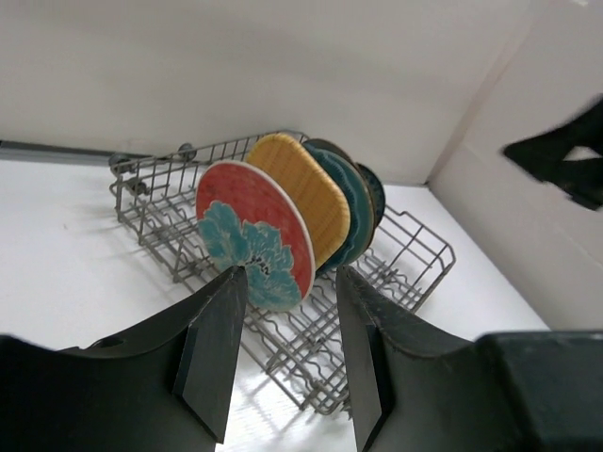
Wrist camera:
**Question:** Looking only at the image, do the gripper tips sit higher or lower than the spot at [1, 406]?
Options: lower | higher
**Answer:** higher

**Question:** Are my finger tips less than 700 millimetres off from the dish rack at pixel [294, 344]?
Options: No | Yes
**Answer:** Yes

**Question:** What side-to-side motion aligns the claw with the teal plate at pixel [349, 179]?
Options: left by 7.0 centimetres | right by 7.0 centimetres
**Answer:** right by 7.0 centimetres

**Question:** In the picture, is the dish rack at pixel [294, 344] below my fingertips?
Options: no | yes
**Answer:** yes

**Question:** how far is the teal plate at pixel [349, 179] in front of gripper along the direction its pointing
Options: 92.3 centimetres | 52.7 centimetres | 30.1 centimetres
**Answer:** 30.1 centimetres

